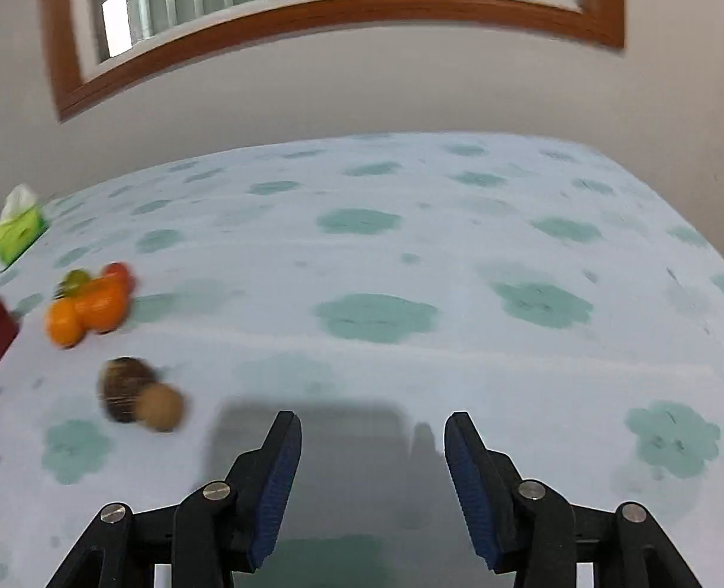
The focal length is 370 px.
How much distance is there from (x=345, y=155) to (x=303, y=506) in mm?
449

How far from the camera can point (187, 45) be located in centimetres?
64.2

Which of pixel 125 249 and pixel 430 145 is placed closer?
pixel 125 249

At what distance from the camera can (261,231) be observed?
1.041 feet

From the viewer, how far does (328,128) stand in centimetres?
75.1

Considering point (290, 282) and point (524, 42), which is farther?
point (524, 42)

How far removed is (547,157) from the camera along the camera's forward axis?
1.504 feet

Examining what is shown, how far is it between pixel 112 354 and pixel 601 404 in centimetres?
30.2

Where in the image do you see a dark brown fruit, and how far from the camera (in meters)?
(122, 390), 0.155 meters

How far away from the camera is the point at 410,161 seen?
1.433ft

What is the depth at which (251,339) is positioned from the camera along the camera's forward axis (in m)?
0.207

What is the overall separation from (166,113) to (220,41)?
0.239 m

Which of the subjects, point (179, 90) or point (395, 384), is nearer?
point (395, 384)

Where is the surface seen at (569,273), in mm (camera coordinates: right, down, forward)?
(150, -18, 234)

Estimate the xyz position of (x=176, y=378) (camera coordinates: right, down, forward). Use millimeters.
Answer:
(-108, 47, 187)

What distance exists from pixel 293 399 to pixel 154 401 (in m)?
0.070

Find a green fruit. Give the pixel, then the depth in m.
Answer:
(76, 280), 0.244 m

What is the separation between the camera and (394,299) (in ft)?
0.739

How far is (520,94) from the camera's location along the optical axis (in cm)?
63.9
